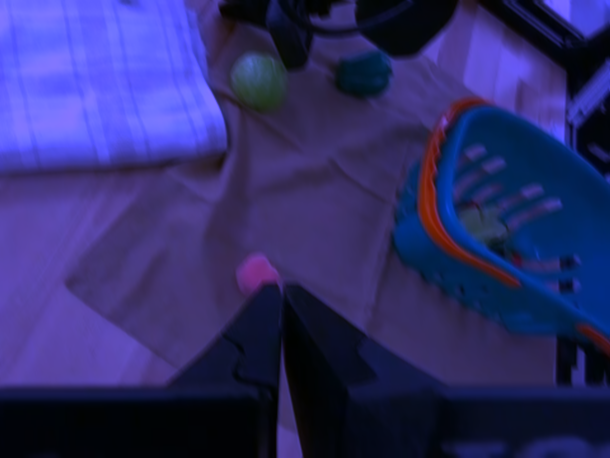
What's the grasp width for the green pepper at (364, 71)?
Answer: About 5.6cm.
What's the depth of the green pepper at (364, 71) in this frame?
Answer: About 41.5cm.
